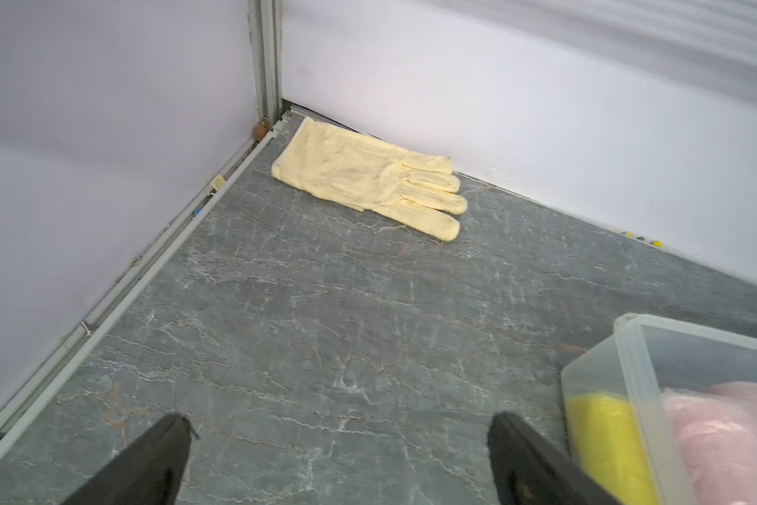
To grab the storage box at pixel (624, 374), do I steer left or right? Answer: Right
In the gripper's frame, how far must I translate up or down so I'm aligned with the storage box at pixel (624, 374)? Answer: Down 8.4 cm
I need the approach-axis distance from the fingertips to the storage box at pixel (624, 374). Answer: 9.9 cm
